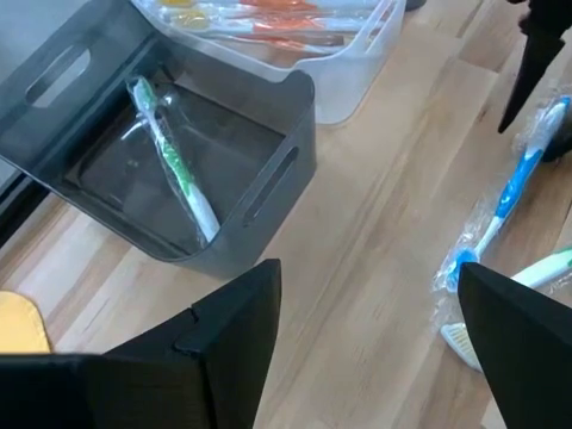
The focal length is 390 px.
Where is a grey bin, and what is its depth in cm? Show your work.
Position in the image: (75, 143)
Edges: (94, 219), (203, 55)
Size in the image = sqrt((203 - 94)**2 + (219 - 55)**2) = 197 px
Physical size ~ 15.1 cm
Depth = focal length * physical size / size in the image = 390 * 15.1 / 197 = 29.9 cm
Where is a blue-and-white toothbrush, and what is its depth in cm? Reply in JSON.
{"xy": [546, 126], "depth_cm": 28.8}
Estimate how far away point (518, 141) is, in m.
0.294
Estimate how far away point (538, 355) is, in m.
0.072
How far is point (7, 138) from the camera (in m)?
0.261
